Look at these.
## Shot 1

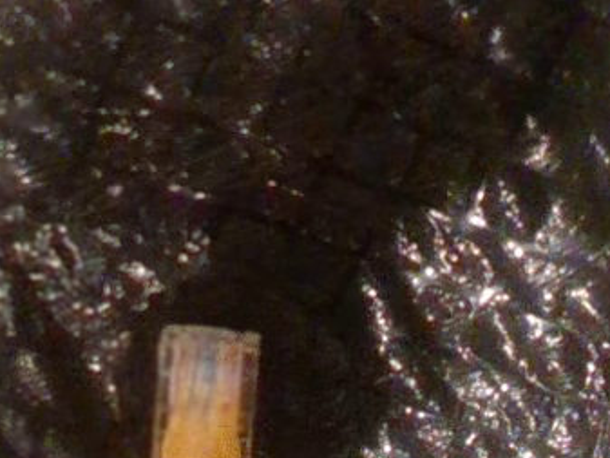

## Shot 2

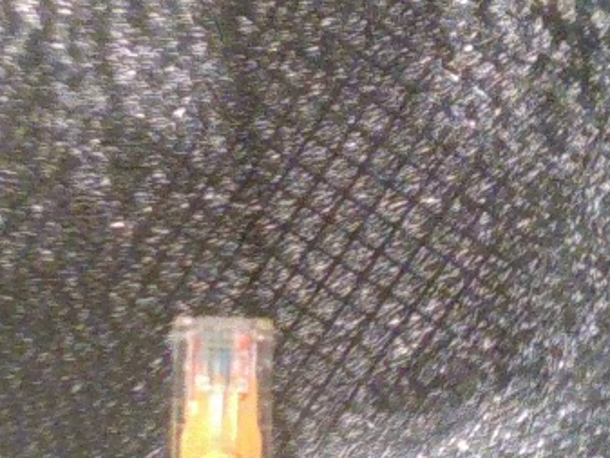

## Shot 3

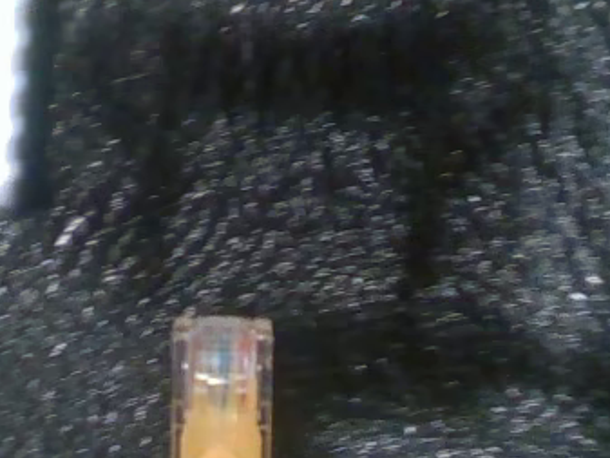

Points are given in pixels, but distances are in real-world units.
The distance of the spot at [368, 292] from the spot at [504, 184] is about 3 in.
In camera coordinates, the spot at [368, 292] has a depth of 18 in.
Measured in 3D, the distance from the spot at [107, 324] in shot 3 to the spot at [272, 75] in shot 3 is 5 in.
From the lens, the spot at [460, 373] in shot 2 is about 13 in away.
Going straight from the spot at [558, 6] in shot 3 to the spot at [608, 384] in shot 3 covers 6 in.
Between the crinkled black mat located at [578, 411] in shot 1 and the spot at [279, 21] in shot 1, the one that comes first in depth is the spot at [279, 21] in shot 1.
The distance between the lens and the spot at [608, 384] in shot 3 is 17 in.
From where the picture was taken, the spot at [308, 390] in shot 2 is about 13 in away.
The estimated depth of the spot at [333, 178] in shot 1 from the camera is 5 in.
